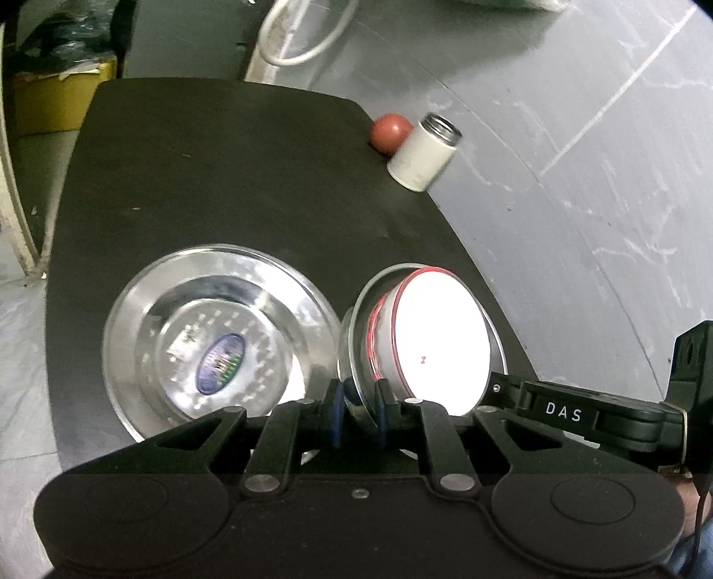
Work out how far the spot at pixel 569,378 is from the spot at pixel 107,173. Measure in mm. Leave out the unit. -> 582
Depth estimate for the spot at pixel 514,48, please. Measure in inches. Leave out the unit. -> 12.4
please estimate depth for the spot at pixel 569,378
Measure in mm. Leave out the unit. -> 358
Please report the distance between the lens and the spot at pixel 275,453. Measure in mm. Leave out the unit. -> 70
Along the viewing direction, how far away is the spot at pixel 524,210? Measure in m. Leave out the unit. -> 0.380
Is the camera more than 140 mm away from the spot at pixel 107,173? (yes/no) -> Yes.
